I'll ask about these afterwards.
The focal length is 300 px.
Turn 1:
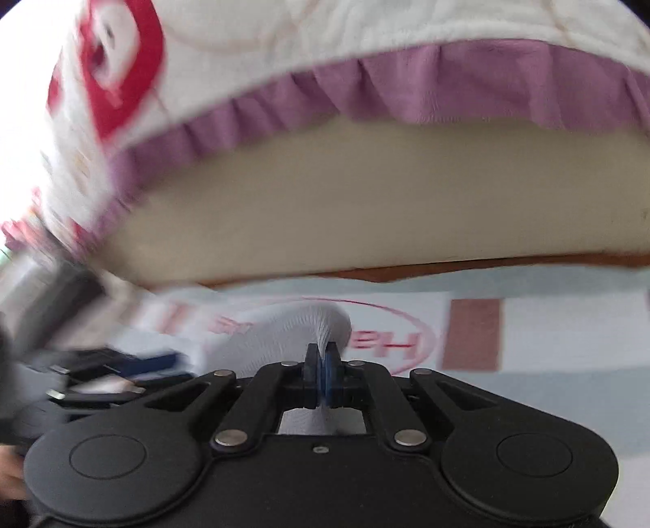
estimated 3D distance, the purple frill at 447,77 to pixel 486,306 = 16.6 cm
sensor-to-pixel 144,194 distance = 39.5 cm
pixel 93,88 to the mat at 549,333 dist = 50.9 cm
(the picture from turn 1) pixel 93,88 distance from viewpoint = 22.7 cm
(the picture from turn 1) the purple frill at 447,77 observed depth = 13.6 cm
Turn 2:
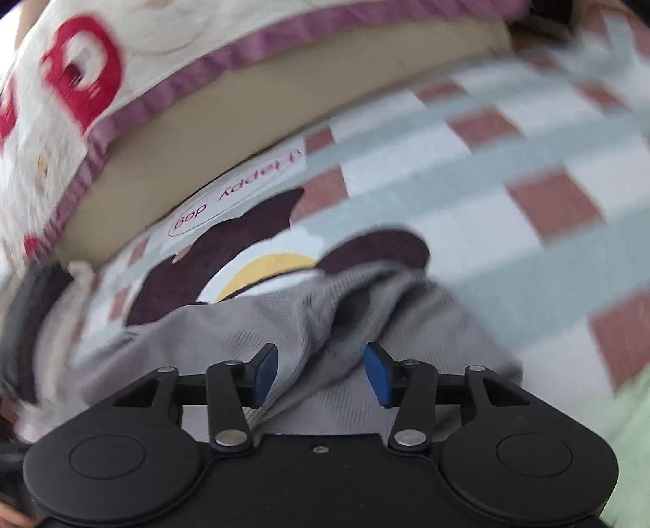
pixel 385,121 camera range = 36.3 cm
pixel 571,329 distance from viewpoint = 13.7 cm
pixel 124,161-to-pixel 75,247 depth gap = 15.0 cm
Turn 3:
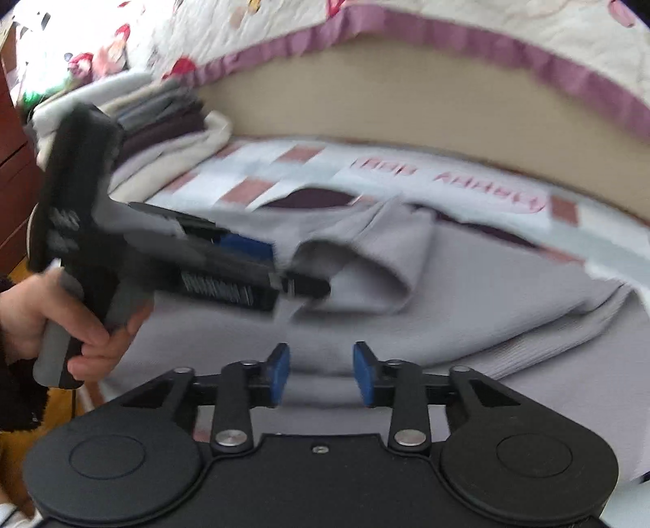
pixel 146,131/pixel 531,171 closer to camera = Pixel 531,171
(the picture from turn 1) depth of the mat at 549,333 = 16.5 cm
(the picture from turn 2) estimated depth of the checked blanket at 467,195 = 23.2 cm
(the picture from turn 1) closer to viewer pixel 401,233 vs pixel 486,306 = Pixel 486,306
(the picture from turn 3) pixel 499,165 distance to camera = 36.6 cm
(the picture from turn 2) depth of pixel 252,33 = 31.3 cm
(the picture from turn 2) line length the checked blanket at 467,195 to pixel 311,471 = 25.1 cm
